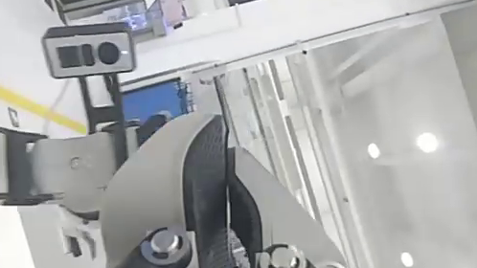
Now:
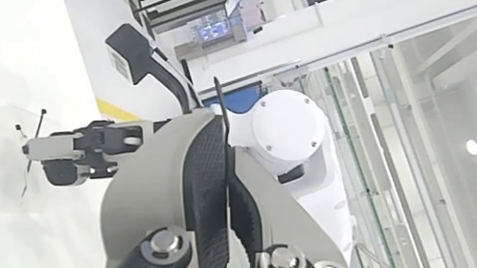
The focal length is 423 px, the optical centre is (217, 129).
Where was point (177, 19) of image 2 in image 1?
[93, 7]
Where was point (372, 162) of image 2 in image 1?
[285, 162]
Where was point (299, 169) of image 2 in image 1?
hidden
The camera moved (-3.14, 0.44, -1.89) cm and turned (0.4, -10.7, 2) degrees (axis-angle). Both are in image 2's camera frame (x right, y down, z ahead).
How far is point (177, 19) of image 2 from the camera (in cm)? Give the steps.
Match in image 1: (93, 7)
Lens distortion: small
With the camera's turn undone = (93, 7) rotated by (-0.4, 10.7, -2) degrees = (171, 17)
Disparity in x = 171 - 177 = -6 px, too small to triangulate
Depth: about 338.2 cm
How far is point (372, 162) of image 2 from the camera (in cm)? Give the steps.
Match in image 1: (285, 162)
Lens distortion: small
With the camera's turn undone = (285, 162) rotated by (-0.4, 10.7, -2) degrees = (371, 163)
Disparity in x = 371 - 372 = -1 px, too small to triangulate
Depth: about 491.6 cm
